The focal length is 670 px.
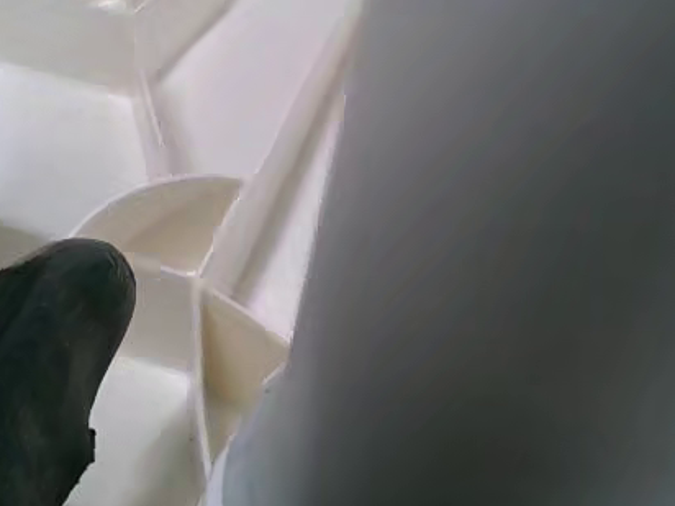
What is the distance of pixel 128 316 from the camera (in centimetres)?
8.8

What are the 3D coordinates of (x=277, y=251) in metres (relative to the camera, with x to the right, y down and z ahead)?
(-0.015, -0.001, 0.169)

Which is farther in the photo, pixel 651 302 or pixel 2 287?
pixel 2 287

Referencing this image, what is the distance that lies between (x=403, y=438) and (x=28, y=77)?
0.214m

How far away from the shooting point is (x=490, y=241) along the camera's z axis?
46 millimetres

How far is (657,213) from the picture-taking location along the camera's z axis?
0.146 feet

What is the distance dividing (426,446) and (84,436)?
0.041 metres

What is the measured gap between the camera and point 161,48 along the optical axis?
0.252 m

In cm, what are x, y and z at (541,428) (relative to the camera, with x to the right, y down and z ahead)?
(1.5, 1.3, 5.4)

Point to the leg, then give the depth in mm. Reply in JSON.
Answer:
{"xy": [528, 218], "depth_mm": 46}

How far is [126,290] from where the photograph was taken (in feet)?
0.284

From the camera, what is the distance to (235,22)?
285mm

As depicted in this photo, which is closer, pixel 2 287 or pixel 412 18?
pixel 412 18

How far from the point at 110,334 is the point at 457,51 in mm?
58

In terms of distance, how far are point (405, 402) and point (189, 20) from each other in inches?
10.22

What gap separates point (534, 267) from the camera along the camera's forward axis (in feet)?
0.155

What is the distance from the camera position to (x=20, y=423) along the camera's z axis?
63 mm
